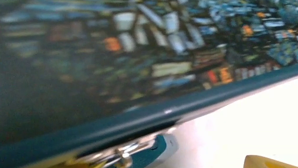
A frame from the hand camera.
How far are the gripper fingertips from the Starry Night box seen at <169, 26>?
6.2 centimeters.
